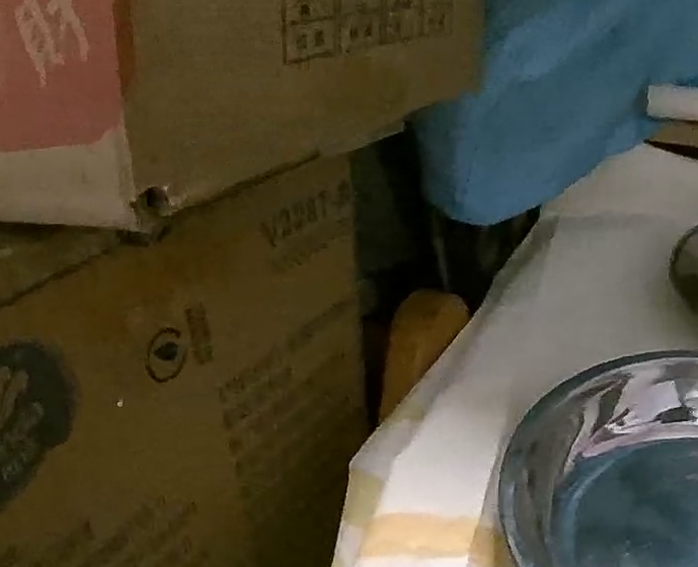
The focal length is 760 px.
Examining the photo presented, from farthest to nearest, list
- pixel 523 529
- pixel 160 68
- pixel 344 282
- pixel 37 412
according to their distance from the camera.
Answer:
1. pixel 344 282
2. pixel 523 529
3. pixel 37 412
4. pixel 160 68

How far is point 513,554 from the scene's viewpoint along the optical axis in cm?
21.2

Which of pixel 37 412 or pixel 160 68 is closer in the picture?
pixel 160 68

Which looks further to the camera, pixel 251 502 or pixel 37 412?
pixel 251 502

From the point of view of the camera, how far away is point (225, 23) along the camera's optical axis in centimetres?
14.5

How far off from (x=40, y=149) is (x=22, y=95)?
1.2 centimetres

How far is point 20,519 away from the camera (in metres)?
0.173

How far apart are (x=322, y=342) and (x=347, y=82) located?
0.118m

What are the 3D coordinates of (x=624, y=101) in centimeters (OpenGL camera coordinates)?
(14.7, 10.5, -39.9)

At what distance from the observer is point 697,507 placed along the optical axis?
0.775 feet

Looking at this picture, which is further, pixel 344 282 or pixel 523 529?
pixel 344 282

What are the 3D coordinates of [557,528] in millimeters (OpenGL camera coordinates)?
(67, -79, -233)

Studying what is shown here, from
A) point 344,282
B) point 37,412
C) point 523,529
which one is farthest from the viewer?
point 344,282

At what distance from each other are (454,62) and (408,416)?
128mm

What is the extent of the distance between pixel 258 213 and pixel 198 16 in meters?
0.105

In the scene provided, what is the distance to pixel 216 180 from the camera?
15.1 cm

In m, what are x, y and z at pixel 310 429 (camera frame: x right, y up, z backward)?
(-0.015, -0.053, -0.278)

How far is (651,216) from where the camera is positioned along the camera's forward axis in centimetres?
42.6

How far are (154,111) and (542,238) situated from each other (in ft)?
0.965

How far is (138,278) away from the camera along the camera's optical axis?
0.200 meters

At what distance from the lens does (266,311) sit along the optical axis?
25.0 centimetres

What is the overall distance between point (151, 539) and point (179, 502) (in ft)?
0.048

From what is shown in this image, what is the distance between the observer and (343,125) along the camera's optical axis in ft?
0.618
